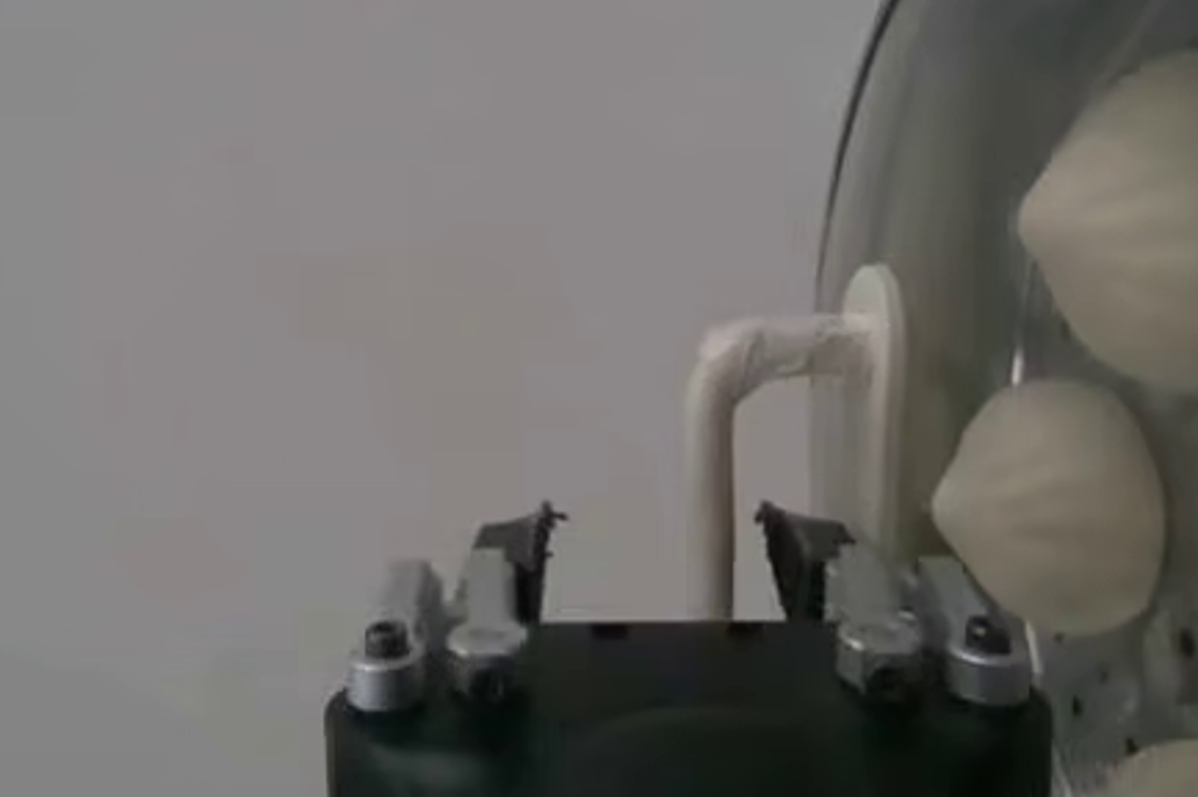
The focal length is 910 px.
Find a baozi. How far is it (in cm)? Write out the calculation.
Location: (1047, 496)
Edges: (1048, 383), (1048, 626)
Size in the image = 626 - 383 = 243 px
True size ≈ 7.2 cm
Depth = focal length × true size / size in the image = 910 × 7.2 / 243 = 27.0 cm
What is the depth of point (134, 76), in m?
0.510
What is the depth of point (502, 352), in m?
0.518
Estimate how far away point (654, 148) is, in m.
0.523
